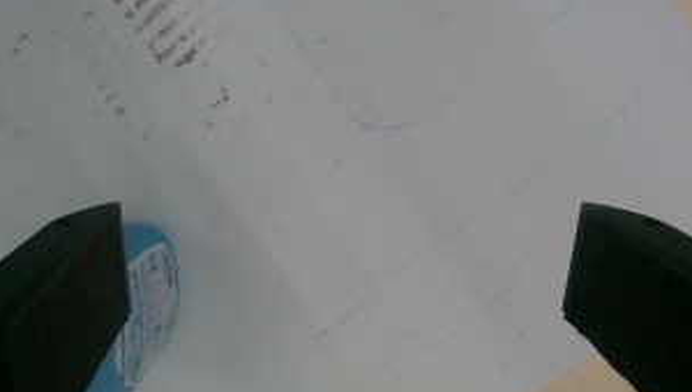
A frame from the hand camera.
Need to know the nearer one: the surface at (100, 227) or the surface at (434, 144).
(A) the surface at (434, 144)
(B) the surface at (100, 227)
-> B
How far back from the lens is the surface at (559, 388)?
(A) 35.8 cm
(B) 53.7 cm
-> A
distance camera the surface at (593, 38)
(A) 16.8 cm
(B) 32.9 cm
(C) 8.6 cm
(D) 64.5 cm
-> B
At what distance from the camera does the surface at (291, 277) appear?
(A) 33.0 cm
(B) 22.5 cm
(C) 15.4 cm
-> A
Depth reading at the surface at (621, 116)?
(A) 33.6 cm
(B) 20.4 cm
(C) 55.2 cm
-> A
What is the direct line distance between the surface at (441, 49) and the surface at (100, 227)?
(A) 52.9 cm
(B) 7.7 cm
(C) 27.9 cm
(D) 14.7 cm
-> C
Give the depth of the surface at (441, 49) relative to the camera.
(A) 32.2 cm
(B) 52.2 cm
-> A
